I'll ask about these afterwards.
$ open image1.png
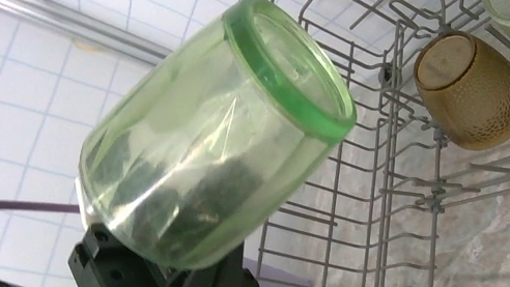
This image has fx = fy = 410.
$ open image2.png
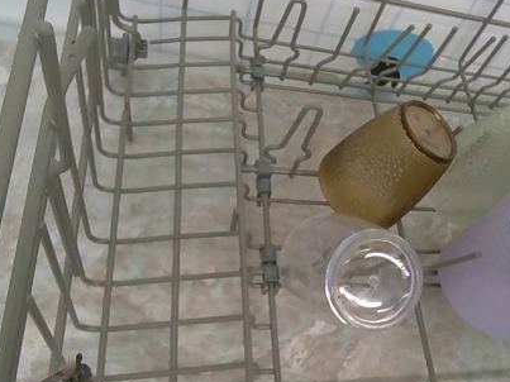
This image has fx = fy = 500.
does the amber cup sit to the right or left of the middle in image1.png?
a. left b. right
b.
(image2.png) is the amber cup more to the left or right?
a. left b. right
b.
